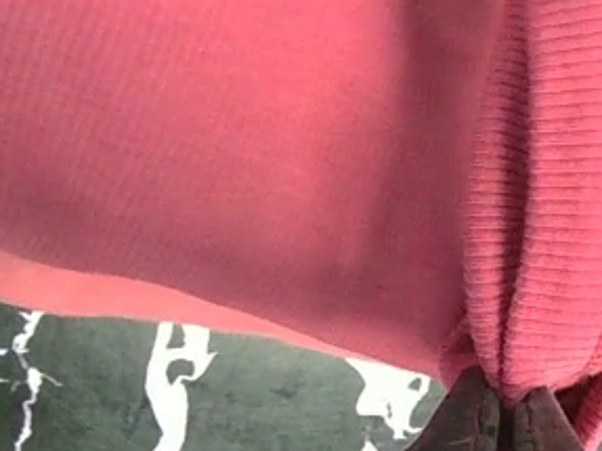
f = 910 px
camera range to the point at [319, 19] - 140 mm
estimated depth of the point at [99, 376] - 216 mm
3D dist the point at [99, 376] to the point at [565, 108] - 137 mm
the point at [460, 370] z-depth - 149 mm
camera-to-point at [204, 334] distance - 219 mm
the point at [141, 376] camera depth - 219 mm
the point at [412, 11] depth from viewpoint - 142 mm
